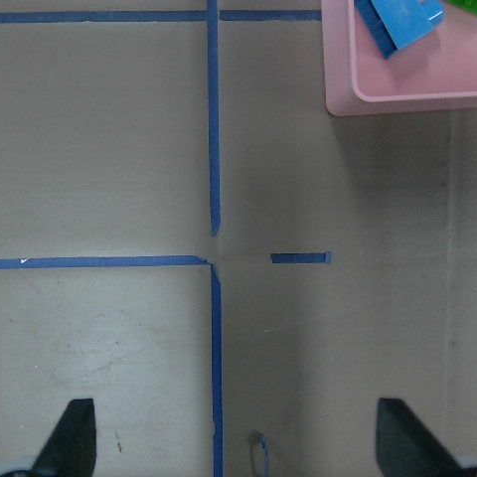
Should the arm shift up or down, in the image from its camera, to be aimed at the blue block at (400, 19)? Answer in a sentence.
Move up in the image.
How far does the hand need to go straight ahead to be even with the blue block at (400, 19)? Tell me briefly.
The blue block at (400, 19): 288 mm.
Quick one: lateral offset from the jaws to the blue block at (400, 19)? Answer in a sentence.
That's 166 mm right.
